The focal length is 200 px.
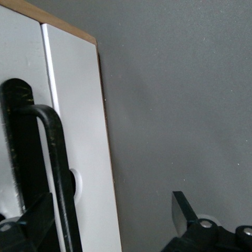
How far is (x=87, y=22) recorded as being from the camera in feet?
0.966

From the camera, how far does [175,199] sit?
0.449 ft

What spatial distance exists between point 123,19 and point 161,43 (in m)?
0.063

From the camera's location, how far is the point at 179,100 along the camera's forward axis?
0.272 m

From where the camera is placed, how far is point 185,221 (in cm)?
11.5

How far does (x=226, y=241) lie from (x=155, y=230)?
0.242 m

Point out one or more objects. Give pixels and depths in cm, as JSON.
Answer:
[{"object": "drawer", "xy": [80, 131], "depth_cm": 23.2}, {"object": "black handle", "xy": [56, 157], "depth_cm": 14.5}]

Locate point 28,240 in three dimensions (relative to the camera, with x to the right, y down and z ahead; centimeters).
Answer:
(-4.3, 5.1, 8.9)

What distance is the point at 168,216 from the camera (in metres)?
0.305

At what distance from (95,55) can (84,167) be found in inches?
6.07

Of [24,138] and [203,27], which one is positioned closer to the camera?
[24,138]

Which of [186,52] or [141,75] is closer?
[186,52]

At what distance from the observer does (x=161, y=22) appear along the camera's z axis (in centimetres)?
26.3

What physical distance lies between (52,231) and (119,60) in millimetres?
224

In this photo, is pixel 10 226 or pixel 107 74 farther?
pixel 107 74

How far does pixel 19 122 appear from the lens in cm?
15.1

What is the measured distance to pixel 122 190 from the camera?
12.68 inches

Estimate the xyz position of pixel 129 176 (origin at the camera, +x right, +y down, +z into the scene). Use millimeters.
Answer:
(5, 78, 314)
